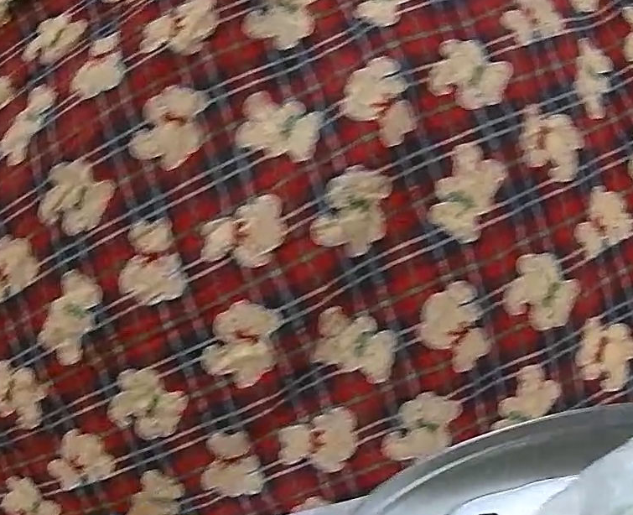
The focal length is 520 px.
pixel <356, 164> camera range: 44 centimeters
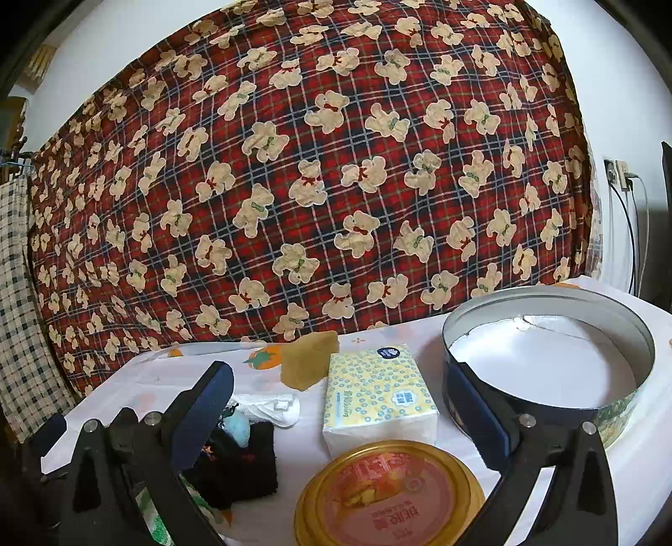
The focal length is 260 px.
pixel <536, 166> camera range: 37 centimeters
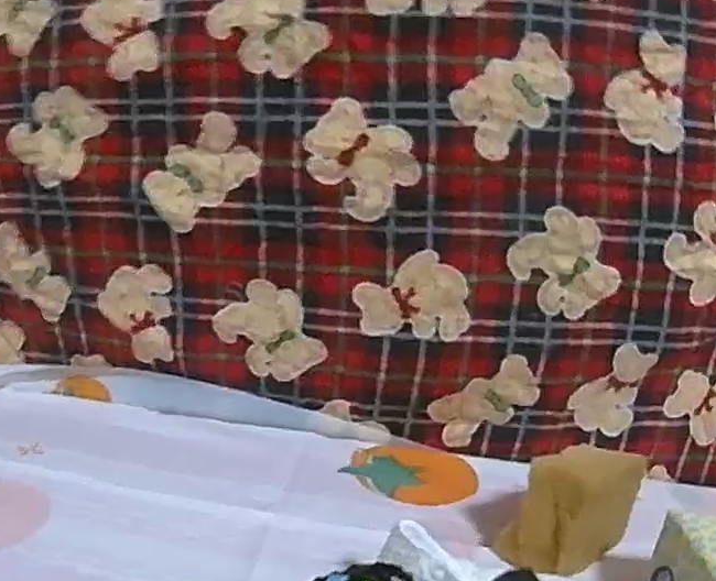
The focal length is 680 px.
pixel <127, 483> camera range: 36 centimeters
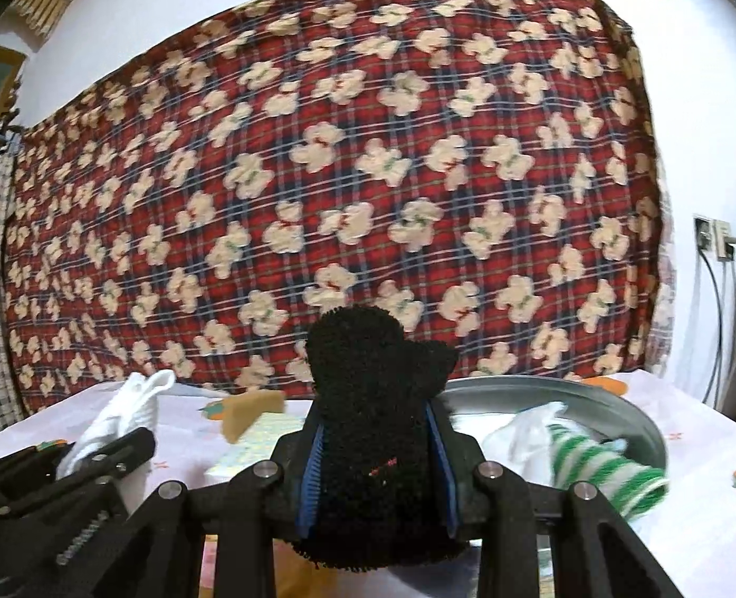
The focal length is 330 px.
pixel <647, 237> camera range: 39 centimeters
